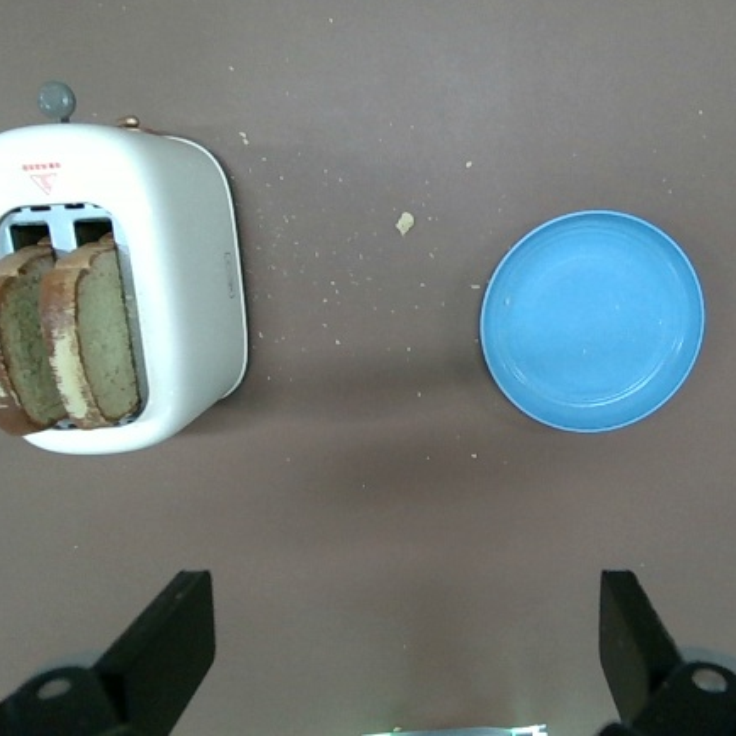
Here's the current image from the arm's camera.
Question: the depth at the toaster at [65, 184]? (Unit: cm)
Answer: Approx. 41.4cm.

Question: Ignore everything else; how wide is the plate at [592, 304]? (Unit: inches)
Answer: Approx. 7.8in.

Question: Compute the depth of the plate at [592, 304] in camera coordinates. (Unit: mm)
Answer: Approx. 594mm.

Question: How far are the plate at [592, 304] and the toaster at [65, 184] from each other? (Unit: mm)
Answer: Approx. 420mm.

